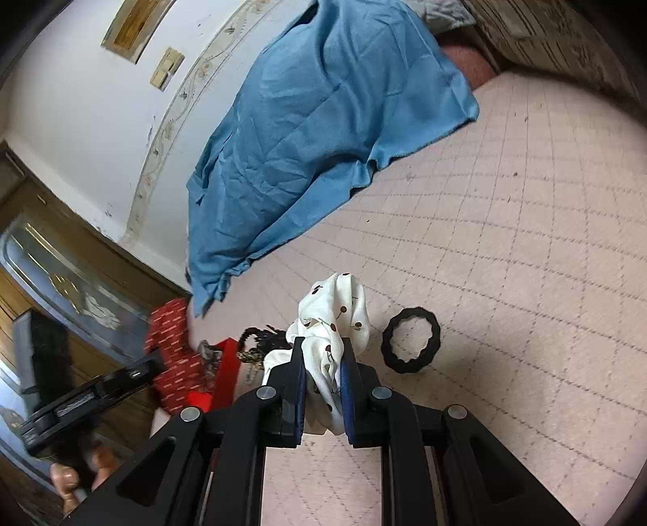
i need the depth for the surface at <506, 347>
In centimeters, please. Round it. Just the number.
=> 13
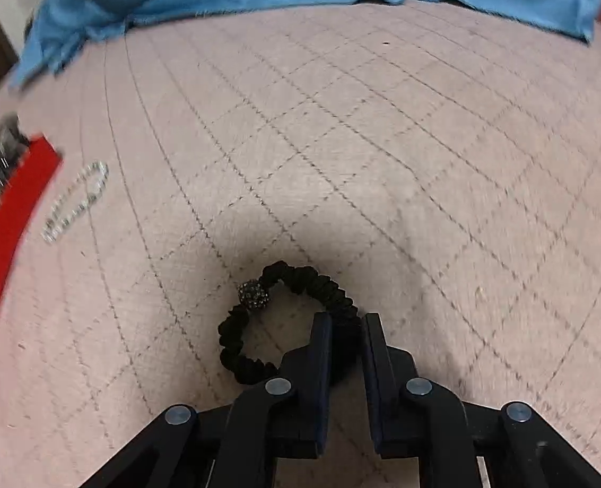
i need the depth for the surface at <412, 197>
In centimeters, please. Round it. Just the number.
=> 15
